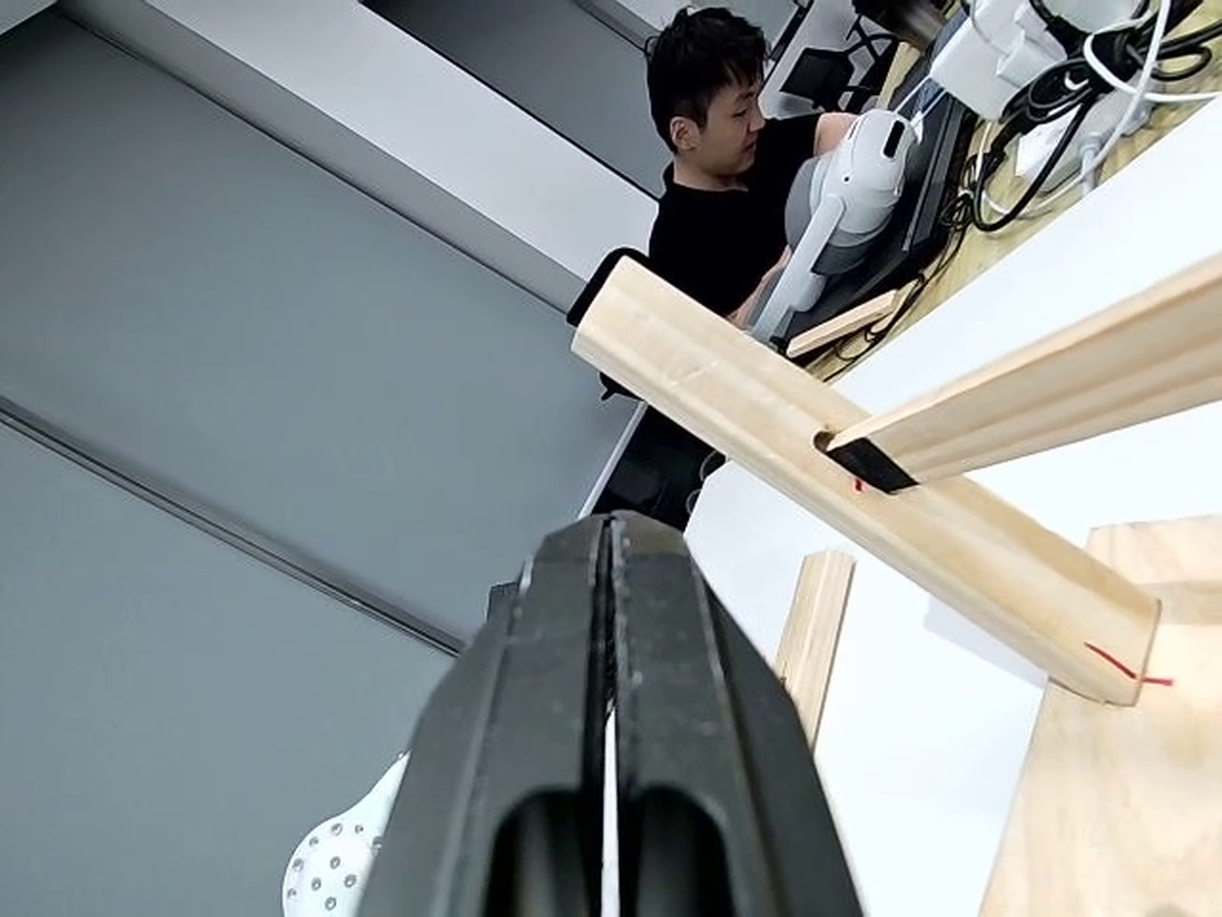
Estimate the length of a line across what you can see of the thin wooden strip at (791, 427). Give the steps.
Physical size ~ 21.4 cm
Edge pixels: (595, 294), (1144, 665)
Size in pixels = sqrt((1144 - 595)**2 + (665 - 294)**2) = 663 px
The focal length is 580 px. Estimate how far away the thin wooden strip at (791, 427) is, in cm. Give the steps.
Depth = focal length * physical size / size in pixels = 580 * 21.4 / 663 = 18.7 cm
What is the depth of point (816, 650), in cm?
37.0
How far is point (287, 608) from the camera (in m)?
1.41
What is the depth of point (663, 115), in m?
1.02
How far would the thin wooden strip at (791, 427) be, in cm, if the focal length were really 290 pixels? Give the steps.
Depth = focal length * physical size / size in pixels = 290 * 21.4 / 663 = 9.4 cm
